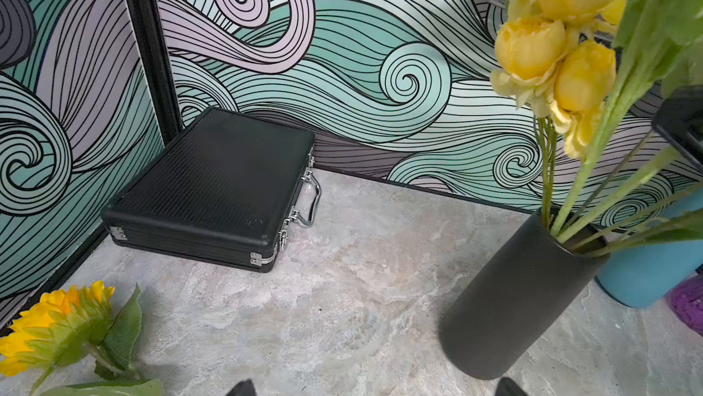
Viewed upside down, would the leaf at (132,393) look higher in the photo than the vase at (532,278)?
yes
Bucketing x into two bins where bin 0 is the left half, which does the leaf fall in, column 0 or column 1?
column 0
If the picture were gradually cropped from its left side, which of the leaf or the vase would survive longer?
the vase
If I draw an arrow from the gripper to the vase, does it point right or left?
right
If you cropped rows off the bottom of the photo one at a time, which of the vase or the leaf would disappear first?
the leaf
